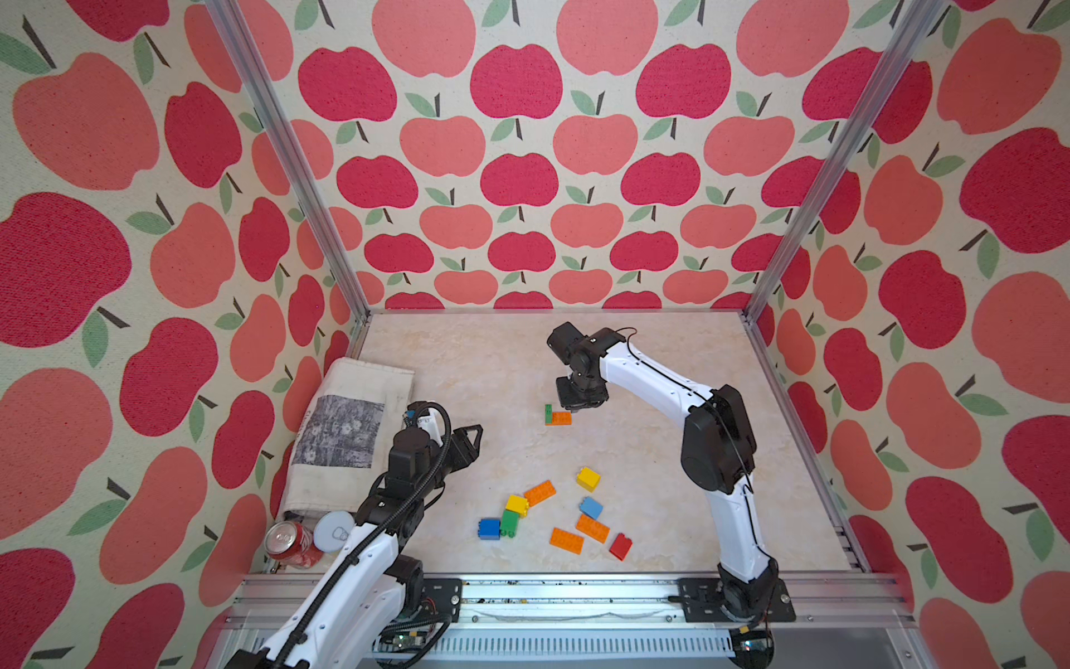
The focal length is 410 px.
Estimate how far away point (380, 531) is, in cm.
56.2
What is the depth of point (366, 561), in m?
0.525
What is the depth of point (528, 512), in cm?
85.4
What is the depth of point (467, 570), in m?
0.788
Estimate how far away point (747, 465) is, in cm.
57.9
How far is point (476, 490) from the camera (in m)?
0.897
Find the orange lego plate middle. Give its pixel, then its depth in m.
(587, 525), 0.834 m
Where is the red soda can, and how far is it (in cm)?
(300, 543), 73.0 cm
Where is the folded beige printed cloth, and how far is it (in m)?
(350, 421), 0.927 m
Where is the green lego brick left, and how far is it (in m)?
(509, 523), 0.824 m
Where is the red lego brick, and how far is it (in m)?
(619, 548), 0.804 m
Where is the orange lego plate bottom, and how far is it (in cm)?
(568, 542), 81.2 cm
